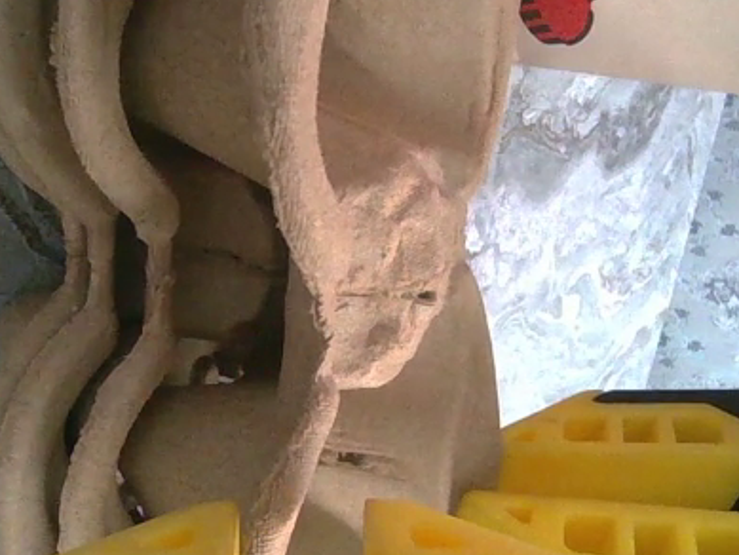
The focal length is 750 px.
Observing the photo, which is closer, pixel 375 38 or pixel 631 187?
pixel 375 38

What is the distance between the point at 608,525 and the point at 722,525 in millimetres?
20

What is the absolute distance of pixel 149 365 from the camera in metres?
0.116

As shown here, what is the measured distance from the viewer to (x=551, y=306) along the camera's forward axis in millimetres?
433

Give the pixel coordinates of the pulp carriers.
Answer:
(299, 90)

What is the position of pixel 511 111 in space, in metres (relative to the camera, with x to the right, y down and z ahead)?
(0.059, -0.070, 0.319)

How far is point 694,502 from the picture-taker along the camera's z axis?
0.173 metres

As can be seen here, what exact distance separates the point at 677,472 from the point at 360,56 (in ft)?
0.398

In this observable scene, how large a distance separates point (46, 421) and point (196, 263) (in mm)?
35

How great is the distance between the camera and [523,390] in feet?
1.442

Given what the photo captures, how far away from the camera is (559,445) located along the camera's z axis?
0.178 metres

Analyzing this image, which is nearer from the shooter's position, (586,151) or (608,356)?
(586,151)

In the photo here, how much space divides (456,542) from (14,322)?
0.110 m

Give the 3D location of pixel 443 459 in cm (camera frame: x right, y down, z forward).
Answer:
(1.4, 3.5, 14.7)

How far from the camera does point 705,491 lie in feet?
0.563

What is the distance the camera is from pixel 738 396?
7.38 inches

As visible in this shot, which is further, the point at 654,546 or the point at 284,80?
the point at 654,546

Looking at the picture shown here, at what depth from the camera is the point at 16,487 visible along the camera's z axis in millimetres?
110
